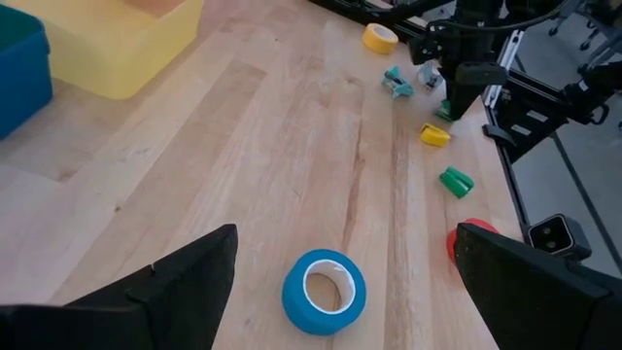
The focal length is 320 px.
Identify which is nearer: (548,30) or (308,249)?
(308,249)

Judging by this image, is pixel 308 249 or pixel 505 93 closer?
pixel 308 249

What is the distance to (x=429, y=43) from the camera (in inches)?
17.02

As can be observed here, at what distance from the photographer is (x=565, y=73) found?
3.505 meters

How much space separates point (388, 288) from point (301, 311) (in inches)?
3.73

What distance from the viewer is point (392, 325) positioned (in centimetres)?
25.9

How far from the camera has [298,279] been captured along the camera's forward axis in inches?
9.20

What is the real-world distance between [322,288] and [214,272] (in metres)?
0.187

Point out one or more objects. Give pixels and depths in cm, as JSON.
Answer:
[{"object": "blue tape", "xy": [326, 291], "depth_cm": 25.8}]

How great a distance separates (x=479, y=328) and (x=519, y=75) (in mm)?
603

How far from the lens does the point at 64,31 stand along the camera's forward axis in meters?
0.254

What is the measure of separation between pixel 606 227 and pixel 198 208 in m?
2.869

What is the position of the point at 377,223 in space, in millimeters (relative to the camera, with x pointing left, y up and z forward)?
(-65, -45, 322)

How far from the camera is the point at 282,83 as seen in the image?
416mm

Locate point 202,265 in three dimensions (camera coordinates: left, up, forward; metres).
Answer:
(0.028, -0.022, 0.080)

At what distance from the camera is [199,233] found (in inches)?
10.02

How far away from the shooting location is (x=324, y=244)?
28.6 cm

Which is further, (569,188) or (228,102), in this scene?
(569,188)
